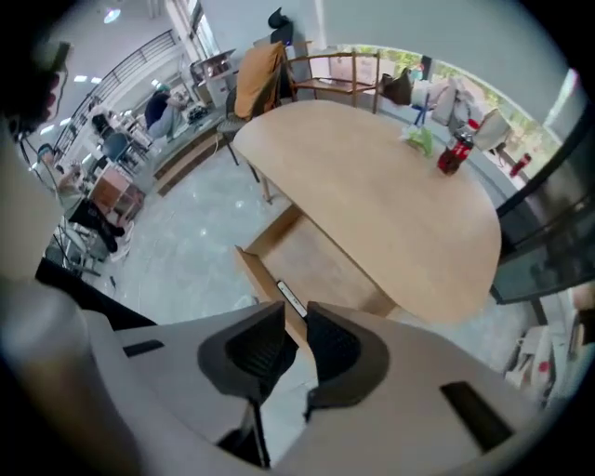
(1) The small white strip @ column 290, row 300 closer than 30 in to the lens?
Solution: Yep.
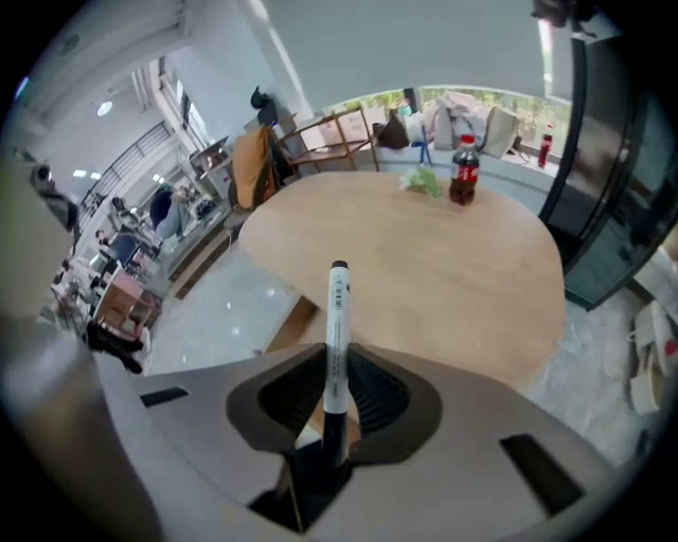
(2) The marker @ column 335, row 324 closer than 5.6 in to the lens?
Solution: Yep.
